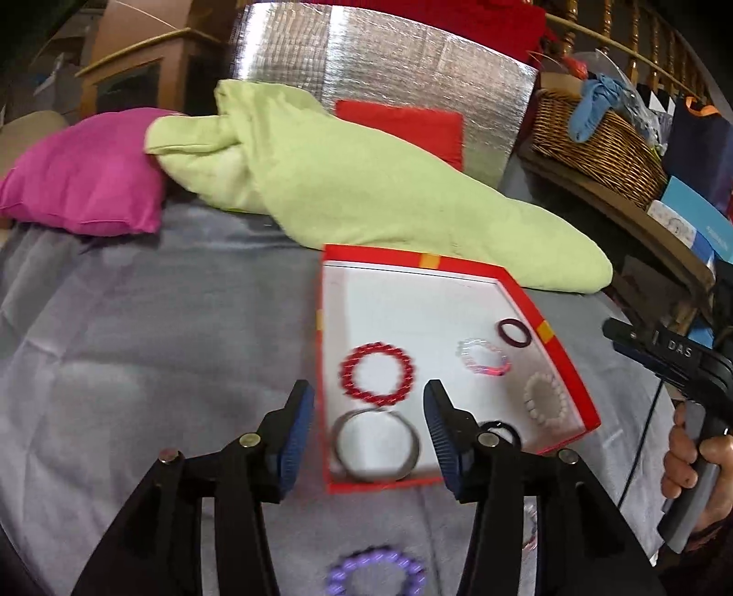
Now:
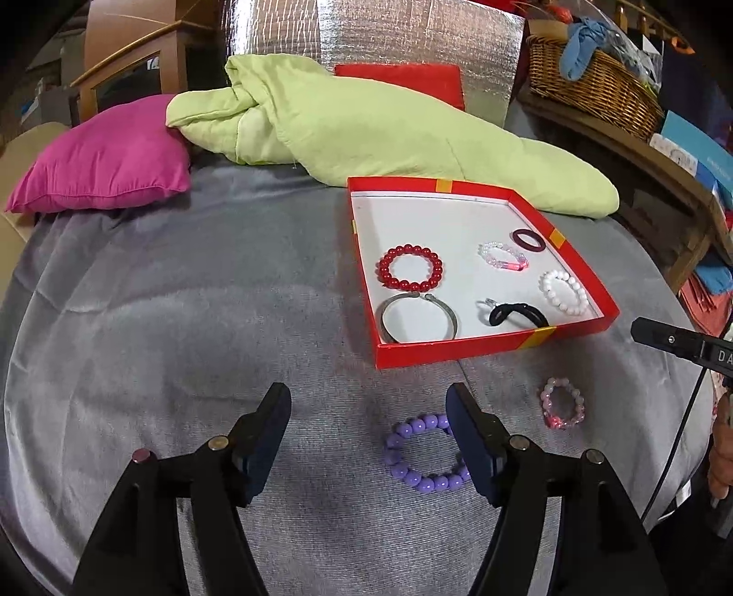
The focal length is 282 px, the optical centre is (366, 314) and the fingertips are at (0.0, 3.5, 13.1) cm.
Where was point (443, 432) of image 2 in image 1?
[393, 563]
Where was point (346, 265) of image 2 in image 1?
[309, 357]
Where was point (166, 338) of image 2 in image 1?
[115, 418]
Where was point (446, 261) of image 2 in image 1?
[419, 364]
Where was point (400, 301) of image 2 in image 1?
[361, 416]
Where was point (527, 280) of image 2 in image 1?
[507, 387]
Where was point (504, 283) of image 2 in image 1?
[480, 392]
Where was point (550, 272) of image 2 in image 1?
[533, 375]
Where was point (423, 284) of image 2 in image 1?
[390, 397]
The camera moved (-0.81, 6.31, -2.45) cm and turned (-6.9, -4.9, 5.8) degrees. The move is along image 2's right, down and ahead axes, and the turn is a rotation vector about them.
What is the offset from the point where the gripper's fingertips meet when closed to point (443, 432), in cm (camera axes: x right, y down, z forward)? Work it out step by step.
Same point in image 1: (393, 563)
Lens distortion: too large to triangulate
Depth ≈ 16.7 cm
Right of the camera ≈ 5.0 cm
Down from the camera ≈ 7.7 cm
Offset = (right, down, depth) − fingertips = (5.0, 7.7, 16.7) − (0.0, 3.5, 13.1) = (5.0, 4.2, 3.6) cm
If I closed now, would that point be between the fingertips? no
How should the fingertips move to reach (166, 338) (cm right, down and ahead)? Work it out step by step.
Same point in image 1: (115, 418)
Lens distortion: too large to triangulate
Depth ≈ 19.9 cm
Right of the camera ≈ -17.4 cm
Down from the camera ≈ 2.1 cm
Offset = (right, down, depth) − fingertips = (-17.4, 2.1, 19.9) − (0.0, 3.5, 13.1) = (-17.4, -1.4, 6.8) cm
If I closed now, would that point be between the fingertips? no
